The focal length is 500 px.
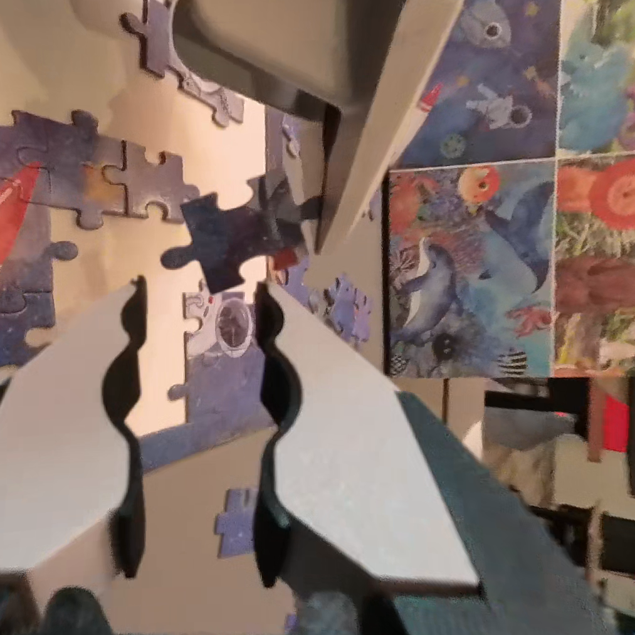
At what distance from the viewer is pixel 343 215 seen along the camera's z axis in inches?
5.61

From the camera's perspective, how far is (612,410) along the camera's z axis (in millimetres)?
1625

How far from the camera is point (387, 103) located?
0.420ft

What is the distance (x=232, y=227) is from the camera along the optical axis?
0.143 meters

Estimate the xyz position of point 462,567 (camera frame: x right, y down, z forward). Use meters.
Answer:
(0.017, 0.032, 0.069)

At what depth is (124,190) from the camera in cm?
17.5

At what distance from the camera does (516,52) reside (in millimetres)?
385

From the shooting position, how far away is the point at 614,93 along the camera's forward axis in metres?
0.392

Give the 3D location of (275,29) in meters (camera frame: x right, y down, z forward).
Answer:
(-0.011, -0.066, 0.117)

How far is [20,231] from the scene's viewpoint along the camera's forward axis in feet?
0.454

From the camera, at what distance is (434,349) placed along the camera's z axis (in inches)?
15.79
